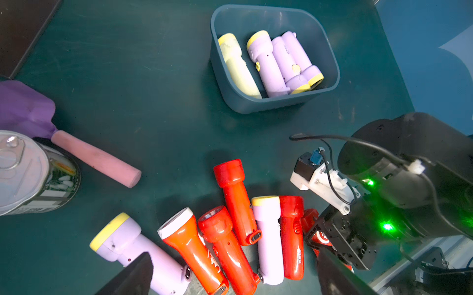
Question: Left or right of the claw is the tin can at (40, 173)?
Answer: left

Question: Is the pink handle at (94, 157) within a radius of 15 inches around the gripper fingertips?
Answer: yes

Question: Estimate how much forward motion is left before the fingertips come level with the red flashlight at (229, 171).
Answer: about 14.3 centimeters

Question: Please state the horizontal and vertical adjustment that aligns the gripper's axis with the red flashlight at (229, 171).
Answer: 0.7 centimeters to the left, 3.8 centimeters down

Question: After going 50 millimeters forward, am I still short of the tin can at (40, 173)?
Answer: yes

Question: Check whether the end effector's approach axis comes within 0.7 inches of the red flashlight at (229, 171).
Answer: no

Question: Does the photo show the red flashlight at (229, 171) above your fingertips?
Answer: yes

